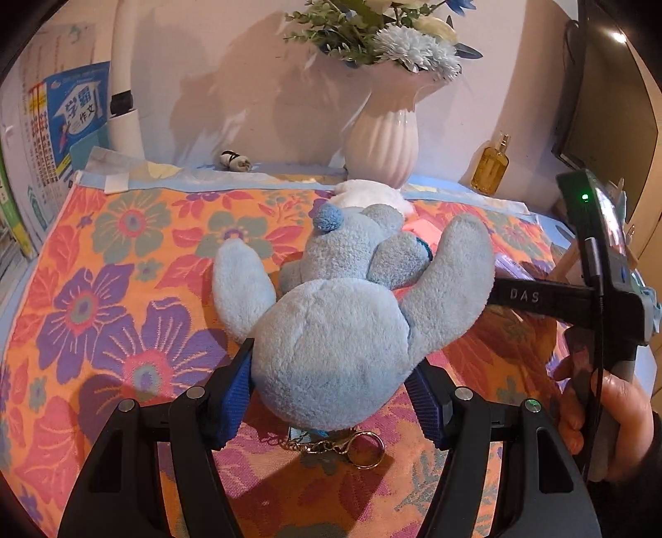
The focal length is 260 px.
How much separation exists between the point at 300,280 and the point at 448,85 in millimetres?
411

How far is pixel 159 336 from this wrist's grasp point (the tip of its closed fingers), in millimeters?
107

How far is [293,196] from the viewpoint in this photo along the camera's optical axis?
266 mm

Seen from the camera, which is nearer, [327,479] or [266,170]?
[327,479]

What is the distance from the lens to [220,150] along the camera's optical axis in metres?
0.329

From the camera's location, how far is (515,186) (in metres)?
0.455

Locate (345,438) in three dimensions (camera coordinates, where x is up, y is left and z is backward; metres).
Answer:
(-0.084, -0.009, -0.113)

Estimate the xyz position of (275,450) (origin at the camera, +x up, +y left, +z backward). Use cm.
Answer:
(-8.6, 2.6, -10.3)

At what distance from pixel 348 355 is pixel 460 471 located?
55 mm

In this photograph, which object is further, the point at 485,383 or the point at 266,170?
the point at 266,170

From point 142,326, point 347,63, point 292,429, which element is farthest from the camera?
point 347,63

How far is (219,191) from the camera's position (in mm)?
256

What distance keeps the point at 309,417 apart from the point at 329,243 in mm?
77

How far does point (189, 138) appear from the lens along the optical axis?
0.301 metres

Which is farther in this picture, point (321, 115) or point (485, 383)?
point (321, 115)

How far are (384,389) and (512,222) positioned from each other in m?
0.396

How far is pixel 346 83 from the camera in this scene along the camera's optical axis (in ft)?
0.947

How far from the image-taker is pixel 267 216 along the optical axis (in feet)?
0.775

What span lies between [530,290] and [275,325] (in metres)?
0.155

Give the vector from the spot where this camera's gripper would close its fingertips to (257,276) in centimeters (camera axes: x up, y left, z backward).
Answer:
(3.5, 3.9, -0.9)

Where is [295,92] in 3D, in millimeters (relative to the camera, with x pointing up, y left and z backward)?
(260, 46, -289)

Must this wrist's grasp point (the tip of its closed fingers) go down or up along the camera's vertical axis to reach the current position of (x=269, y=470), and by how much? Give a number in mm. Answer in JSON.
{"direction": "down", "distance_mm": 59}

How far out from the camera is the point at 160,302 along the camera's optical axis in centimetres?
15.0

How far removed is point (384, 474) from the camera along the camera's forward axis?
9.9 cm

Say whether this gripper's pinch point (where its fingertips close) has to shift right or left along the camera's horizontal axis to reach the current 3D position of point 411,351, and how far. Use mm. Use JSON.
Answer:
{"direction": "right", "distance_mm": 32}

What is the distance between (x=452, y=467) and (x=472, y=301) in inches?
2.50

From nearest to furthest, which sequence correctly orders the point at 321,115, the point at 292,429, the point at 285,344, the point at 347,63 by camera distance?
the point at 285,344 < the point at 292,429 < the point at 347,63 < the point at 321,115
